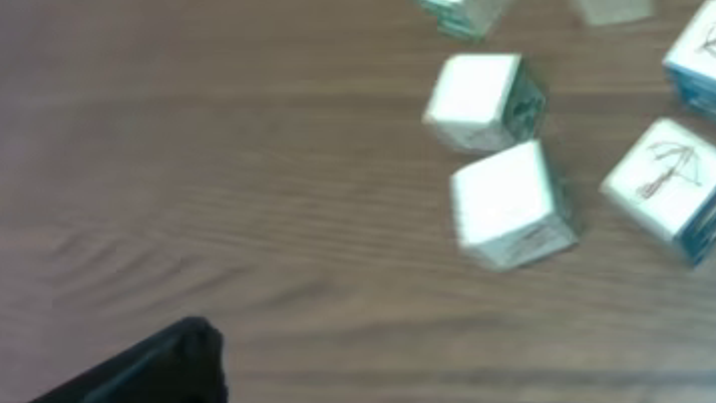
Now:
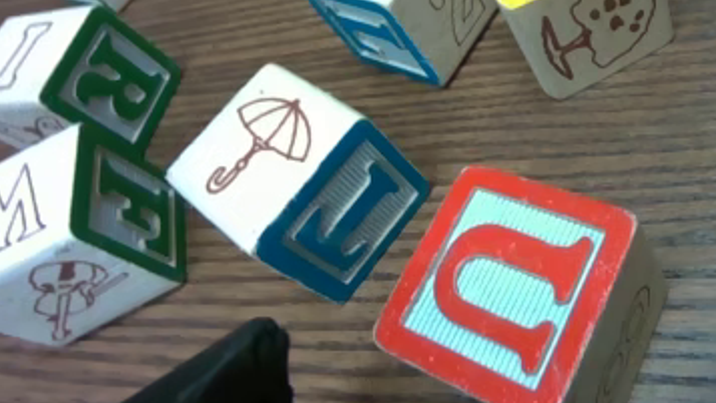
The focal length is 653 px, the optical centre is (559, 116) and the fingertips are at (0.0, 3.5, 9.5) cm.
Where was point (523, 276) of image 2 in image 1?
out of view
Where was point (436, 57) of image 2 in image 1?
out of view
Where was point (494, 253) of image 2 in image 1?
out of view
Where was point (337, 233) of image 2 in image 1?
[705, 227]
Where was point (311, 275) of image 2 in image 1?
[690, 250]
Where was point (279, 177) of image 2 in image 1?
[687, 193]
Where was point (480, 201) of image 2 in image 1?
out of view
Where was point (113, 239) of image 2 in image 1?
[564, 214]
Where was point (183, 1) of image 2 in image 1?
[535, 39]
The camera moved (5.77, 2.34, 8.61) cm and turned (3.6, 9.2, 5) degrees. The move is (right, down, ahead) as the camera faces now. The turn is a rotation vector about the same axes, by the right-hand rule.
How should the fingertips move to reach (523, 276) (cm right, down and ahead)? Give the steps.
Same point in image 1: out of view, so can't triangulate
Depth by eye ≈ 8.9 cm
Right of the camera = (x - centre x) · depth / focal length = (523 - 559) · 8.9 / 653 = -0.5 cm
Down from the camera = (y - centre y) · depth / focal length = (276 - 116) · 8.9 / 653 = 2.2 cm
Offset = (right, down, depth) - fingertips = (-0.5, 2.2, 8.9) - (0.0, 3.5, 9.5) = (-0.5, -1.3, -0.6) cm
Would closing now pinch that exact spot? maybe
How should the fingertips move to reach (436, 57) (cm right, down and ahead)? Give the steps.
Same point in image 1: out of view, so can't triangulate
Depth by eye ≈ 14.5 cm
Right of the camera = (x - centre x) · depth / focal length = (436 - 559) · 14.5 / 653 = -2.7 cm
Down from the camera = (y - centre y) · depth / focal length = (57 - 116) · 14.5 / 653 = -1.3 cm
Offset = (right, down, depth) - fingertips = (-2.7, -1.3, 14.5) - (0.0, 3.5, 9.5) = (-2.7, -4.8, 5.0) cm
Would closing now pinch that exact spot? no
